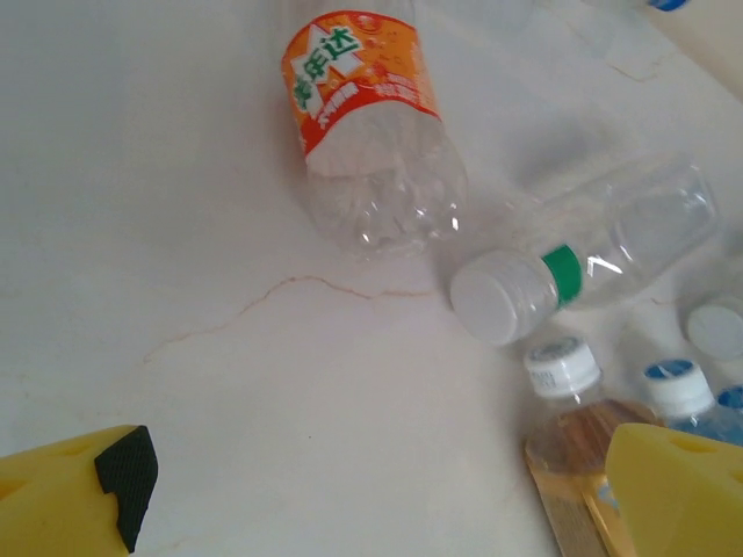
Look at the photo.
Measured against the claw, the thin brown hairline at [293, 279] lies left.
The up/down offset of the orange-label bottle at [368, 128] from the tool axis, in the tool frame, is 0.05 meters up.
The arm brings its fingertips to the orange-labelled bottle at [377, 152] by translating the gripper 0.00 meters to the left, 0.04 meters up and 0.09 meters forward.
Measured left/right from the fingertips, the blue-marked bottle at [678, 381] sits 0.16 meters to the right.
Looking at the white-capped amber bottle at [563, 435] and the green-collared bottle at [615, 233], the one closer to the robot's fingers is the white-capped amber bottle.
